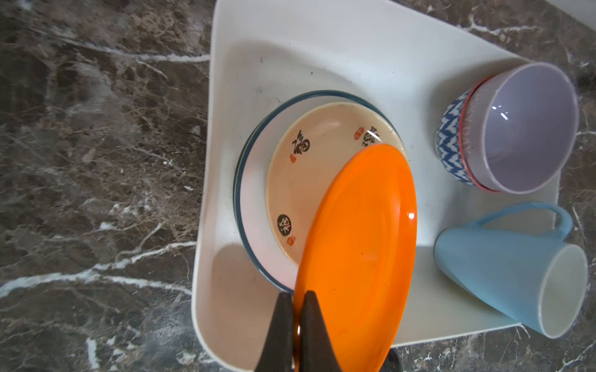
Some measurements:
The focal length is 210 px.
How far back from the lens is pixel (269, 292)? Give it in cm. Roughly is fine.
21 cm
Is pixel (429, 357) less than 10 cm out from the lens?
no
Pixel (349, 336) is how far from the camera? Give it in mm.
144 mm
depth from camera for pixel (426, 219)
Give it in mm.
273 mm
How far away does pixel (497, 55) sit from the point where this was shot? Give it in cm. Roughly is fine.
19 cm
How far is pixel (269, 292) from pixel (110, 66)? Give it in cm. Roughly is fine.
23 cm
